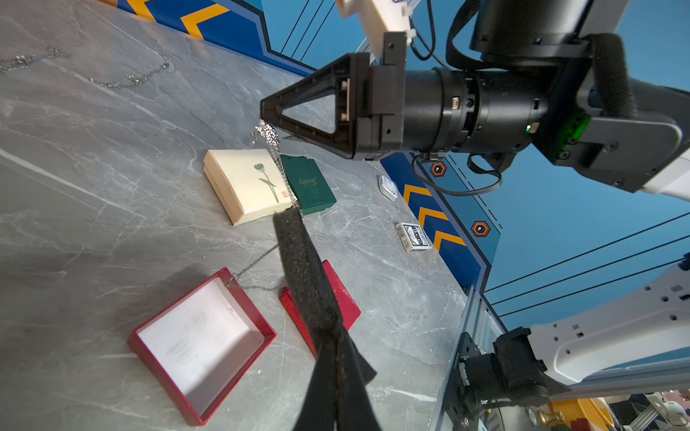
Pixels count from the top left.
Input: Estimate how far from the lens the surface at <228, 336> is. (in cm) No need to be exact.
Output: 24 centimetres
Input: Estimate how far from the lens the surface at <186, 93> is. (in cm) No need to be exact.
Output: 36 centimetres
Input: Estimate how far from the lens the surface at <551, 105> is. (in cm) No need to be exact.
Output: 17 centimetres
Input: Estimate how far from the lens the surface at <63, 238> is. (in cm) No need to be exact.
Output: 19 centimetres
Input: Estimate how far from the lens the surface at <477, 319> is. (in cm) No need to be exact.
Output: 62 centimetres
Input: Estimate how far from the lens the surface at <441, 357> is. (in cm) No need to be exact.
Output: 44 centimetres
